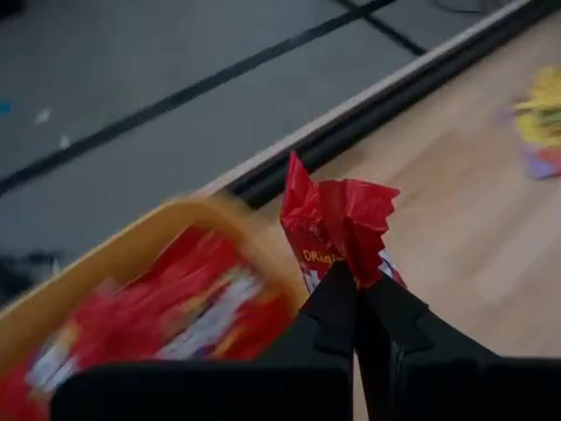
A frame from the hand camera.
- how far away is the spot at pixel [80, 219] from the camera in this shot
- 1.24 metres
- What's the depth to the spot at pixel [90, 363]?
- 0.17 metres
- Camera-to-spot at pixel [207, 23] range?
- 1.78 metres
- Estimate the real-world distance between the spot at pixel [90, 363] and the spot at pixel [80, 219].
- 1.20 metres
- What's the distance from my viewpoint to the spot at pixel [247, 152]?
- 1.37 metres
